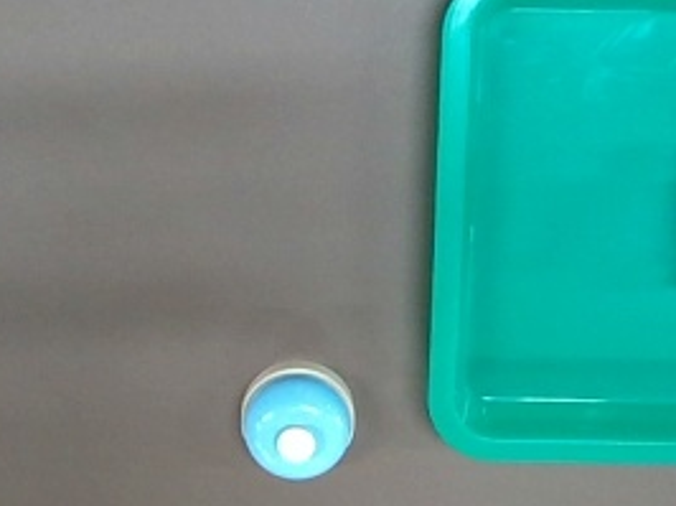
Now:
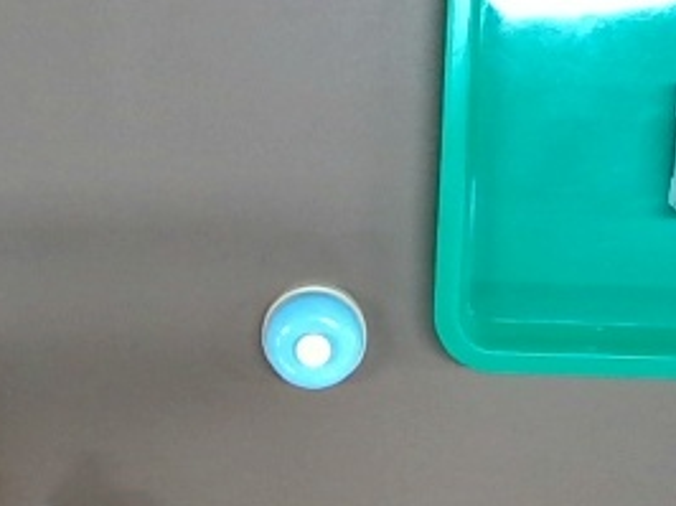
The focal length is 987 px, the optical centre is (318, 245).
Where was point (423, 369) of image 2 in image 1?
[416, 456]
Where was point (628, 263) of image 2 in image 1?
[641, 336]
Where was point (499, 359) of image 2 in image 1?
[500, 448]
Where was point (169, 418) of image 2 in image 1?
[142, 505]
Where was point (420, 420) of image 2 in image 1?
[414, 504]
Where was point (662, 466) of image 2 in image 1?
out of view
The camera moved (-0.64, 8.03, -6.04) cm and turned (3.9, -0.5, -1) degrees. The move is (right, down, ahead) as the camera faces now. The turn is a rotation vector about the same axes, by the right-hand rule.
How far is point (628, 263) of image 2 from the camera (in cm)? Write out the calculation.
In image 1: (641, 336)
Lens distortion: small
Corrected for the turn = (641, 336) rotated by (-3.9, 0.5, 1) degrees = (651, 410)
Shift in y = 410 - 263 = 147 px
Pixels from centre = 410 - 245 = 165 px
Depth = (focal length * move down - pixels from centre * move ahead) / shift = (987 * 8.03 - 165 * (-6.04)) / 147 = (7925.61 - (-996.6)) / 147 = 8922.21 / 147 = 60.7 cm
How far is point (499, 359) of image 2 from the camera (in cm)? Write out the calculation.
In image 1: (500, 448)
Lens distortion: small
Corrected for the turn = (500, 448) rotated by (-3.9, 0.5, 1) degrees = (508, 523)
Shift in y = 523 - 359 = 164 px
Pixels from centre = 523 - 245 = 278 px
Depth = (focal length * move down - pixels from centre * move ahead) / shift = (987 * 8.03 - 278 * (-6.04)) / 164 = (7925.61 - (-1679.12)) / 164 = 9604.73 / 164 = 58.6 cm
